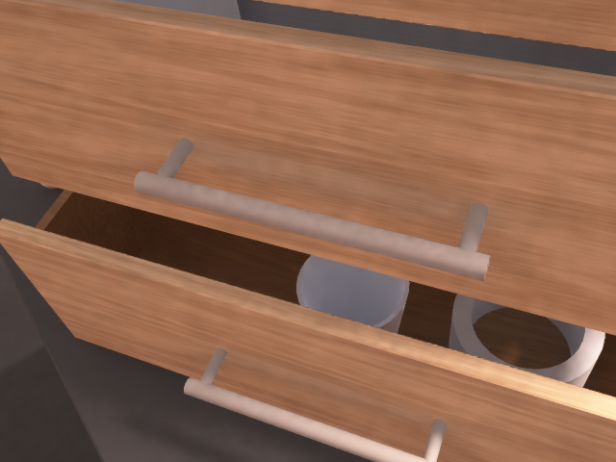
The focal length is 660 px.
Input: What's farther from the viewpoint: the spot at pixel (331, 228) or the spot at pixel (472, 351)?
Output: The spot at pixel (472, 351), by depth.
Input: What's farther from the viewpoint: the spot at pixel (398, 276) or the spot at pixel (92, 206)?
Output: The spot at pixel (92, 206), by depth.
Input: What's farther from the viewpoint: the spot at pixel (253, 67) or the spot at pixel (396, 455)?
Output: The spot at pixel (396, 455), by depth.
